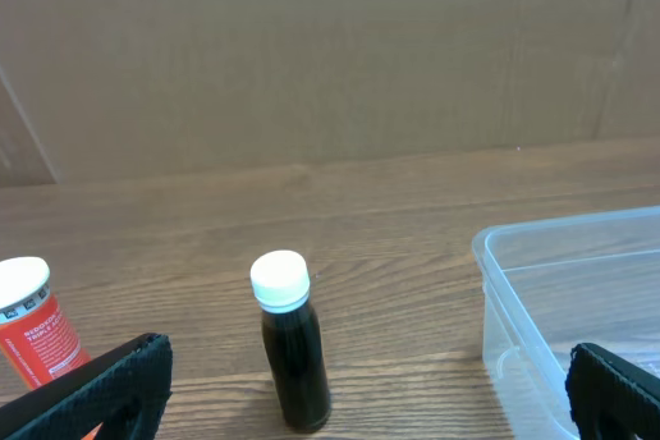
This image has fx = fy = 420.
Splitting the image down the middle and listing items per half, on which half's list, right or left, does the container @ (646, 280) appear? Answer: Right
From the camera's view, to which side is the gripper displaced from the bottle @ (280, 279), right or left? Answer: Right
Going to the bottle @ (280, 279) and then back again, does the gripper move leftward first, in the camera's view? Answer: Yes
